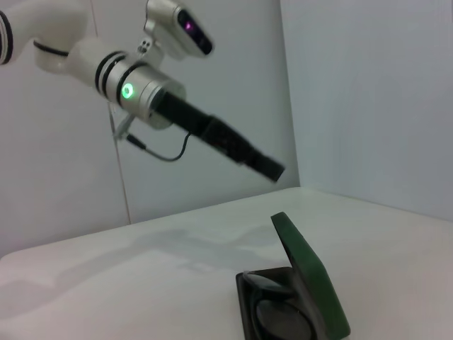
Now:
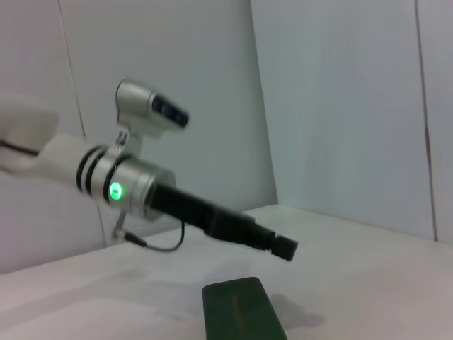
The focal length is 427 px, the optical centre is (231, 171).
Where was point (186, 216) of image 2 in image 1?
moved
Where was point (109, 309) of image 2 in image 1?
[136, 282]
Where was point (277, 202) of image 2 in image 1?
[298, 186]
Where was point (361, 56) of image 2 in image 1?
[393, 34]
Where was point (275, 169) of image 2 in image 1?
[298, 151]
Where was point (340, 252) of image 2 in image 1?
[365, 233]
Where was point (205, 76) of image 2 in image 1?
[230, 56]
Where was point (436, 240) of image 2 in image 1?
out of view
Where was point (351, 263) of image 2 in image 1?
[376, 244]
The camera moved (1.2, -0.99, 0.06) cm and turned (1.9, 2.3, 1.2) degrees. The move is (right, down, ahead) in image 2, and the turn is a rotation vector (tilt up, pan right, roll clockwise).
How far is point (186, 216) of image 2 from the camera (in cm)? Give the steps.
Match in image 1: it moved, so can't triangulate
Depth by eye ≈ 38.3 cm
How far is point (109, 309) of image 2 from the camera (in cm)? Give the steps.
Match in image 1: (136, 282)
Lens distortion: small
Corrected for the turn = (136, 282) rotated by (-1.9, -2.3, -1.2) degrees = (119, 301)
Disparity in x = 119 - 109 = 10 px
Pixels from centre = 119 - 231 = -112 px
Depth = (focal length × move right - pixels from centre × move ahead) / disparity = (427 × 1.2 - (-112) × 0.06) / 10 = (512.4 - (-6.72)) / 10 = 519.12 / 10 = 51.9 cm
